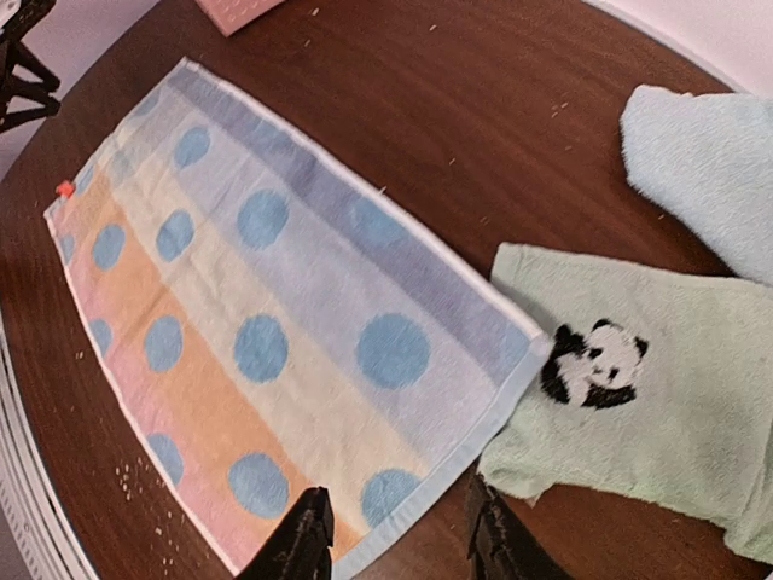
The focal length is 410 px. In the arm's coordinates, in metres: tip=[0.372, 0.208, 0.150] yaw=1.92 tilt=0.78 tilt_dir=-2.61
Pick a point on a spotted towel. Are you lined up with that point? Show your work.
Spotted towel: pixel (291, 338)
Spot straight below the gripper: (443, 462)
Error right in the picture: about -0.094 m
Error up in the picture: about 0.078 m
Picture right, in the arm's axes = (cos(yaw), sin(yaw)) = (cos(1.92), sin(1.92)) = (-0.342, 0.940)
Picture up, in the arm's axes = (-sin(yaw), cos(yaw)) = (-0.940, -0.342)
Move = error right * picture right + error up * picture up = -0.094 * (-0.342, 0.940) + 0.078 * (-0.940, -0.342) = (-0.041, -0.115) m
Goal = tip + move = (0.372, 0.208) + (-0.041, -0.115) = (0.331, 0.093) m
Length of the move = sqrt((-0.041)^2 + (-0.115)^2) = 0.122 m
Lined up (within 0.02 m)? 0.122 >= 0.02, so no
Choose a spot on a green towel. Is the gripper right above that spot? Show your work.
Green towel: pixel (647, 405)
Spot straight below the gripper: (443, 462)
Error right in the picture: about 0.113 m
Error up in the picture: about 0.021 m
Picture right, in the arm's axes = (cos(yaw), sin(yaw)) = (cos(1.92), sin(1.92)) = (-0.342, 0.940)
Picture up, in the arm's axes = (-sin(yaw), cos(yaw)) = (-0.940, -0.342)
Move = error right * picture right + error up * picture up = 0.113 * (-0.342, 0.940) + 0.021 * (-0.940, -0.342) = (-0.058, 0.099) m
Goal = tip + move = (0.372, 0.208) + (-0.058, 0.099) = (0.314, 0.307) m
Length of the move = sqrt((-0.058)^2 + 0.099^2) = 0.115 m
Lined up (within 0.02 m)? 0.115 >= 0.02, so no
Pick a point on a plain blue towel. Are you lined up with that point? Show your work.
Plain blue towel: pixel (696, 151)
Spot straight below the gripper: (443, 462)
Error right in the picture: about 0.176 m
Error up in the picture: about 0.163 m
Picture right, in the arm's axes = (cos(yaw), sin(yaw)) = (cos(1.92), sin(1.92)) = (-0.342, 0.940)
Picture up, in the arm's axes = (-sin(yaw), cos(yaw)) = (-0.940, -0.342)
Move = error right * picture right + error up * picture up = 0.176 * (-0.342, 0.940) + 0.163 * (-0.940, -0.342) = (-0.213, 0.110) m
Goal = tip + move = (0.372, 0.208) + (-0.213, 0.110) = (0.159, 0.318) m
Length of the move = sqrt((-0.213)^2 + 0.110^2) = 0.240 m
Lined up (within 0.02 m)? 0.240 >= 0.02, so no
